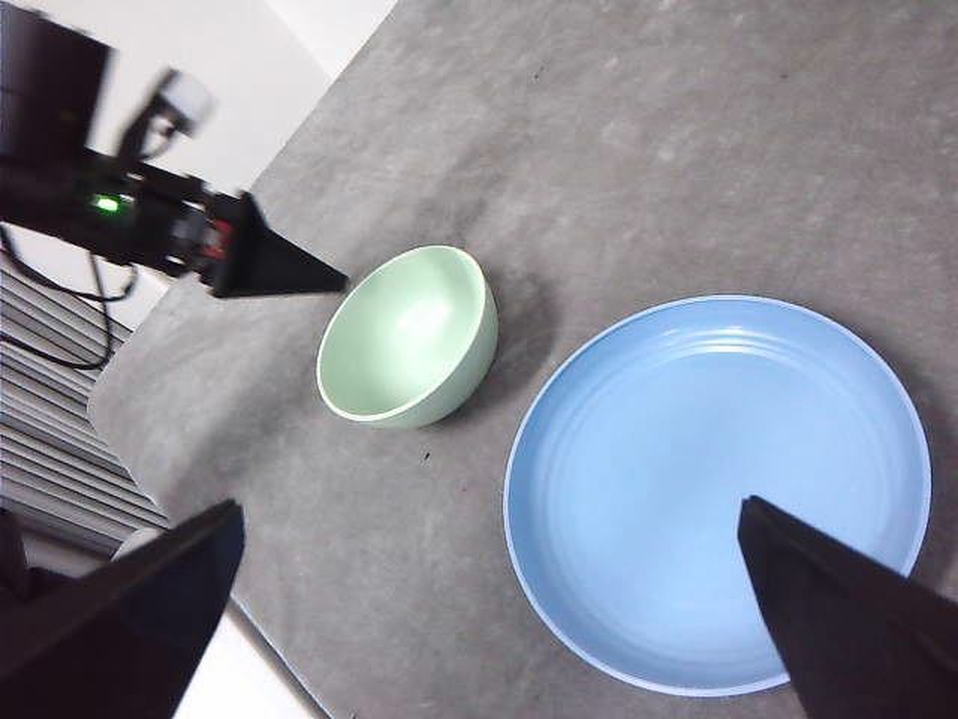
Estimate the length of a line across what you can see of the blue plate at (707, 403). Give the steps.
Actual size ~ 19.5 cm
Opposite edges: (553, 629), (869, 348)
Size in the image = sqrt((869 - 553)**2 + (629 - 348)**2) = 423 px
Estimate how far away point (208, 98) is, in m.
0.405
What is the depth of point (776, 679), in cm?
26.5
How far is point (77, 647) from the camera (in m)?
0.081
